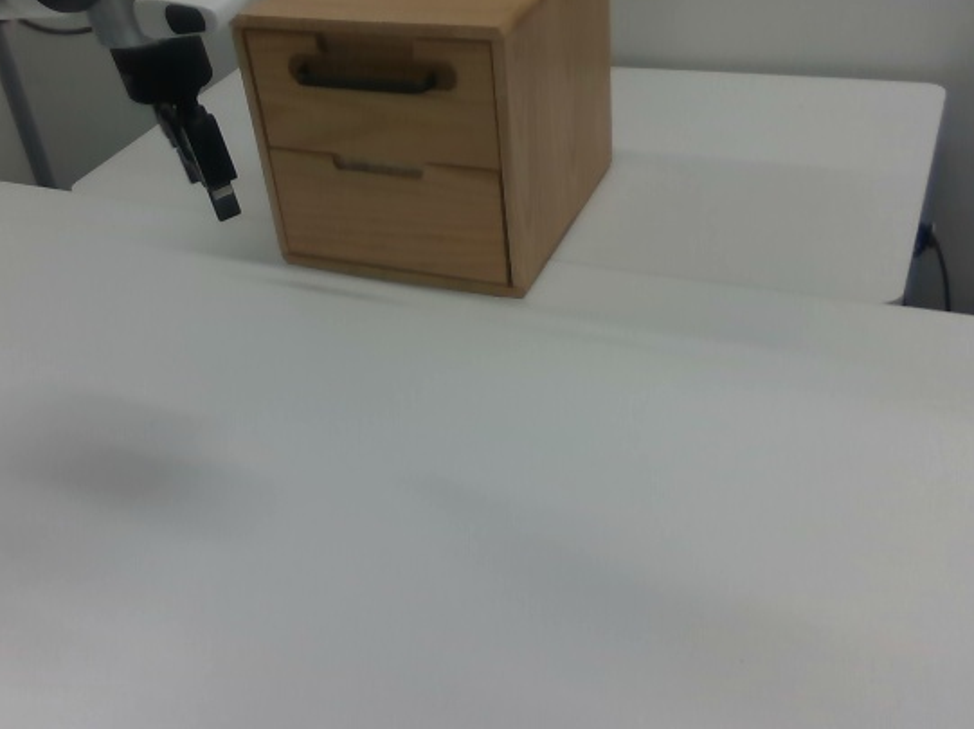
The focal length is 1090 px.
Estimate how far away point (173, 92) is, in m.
0.908
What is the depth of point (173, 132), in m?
0.939
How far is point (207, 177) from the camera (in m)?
0.916
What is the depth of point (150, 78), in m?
0.899
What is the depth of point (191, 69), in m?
0.910
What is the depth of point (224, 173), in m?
0.924
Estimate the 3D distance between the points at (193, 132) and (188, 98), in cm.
3.7
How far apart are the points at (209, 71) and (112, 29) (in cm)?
9.2
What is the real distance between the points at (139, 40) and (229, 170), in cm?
12.7
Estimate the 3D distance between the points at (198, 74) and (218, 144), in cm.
6.3
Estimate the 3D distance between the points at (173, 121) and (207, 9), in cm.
12.7
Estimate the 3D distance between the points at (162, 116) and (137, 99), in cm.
4.3
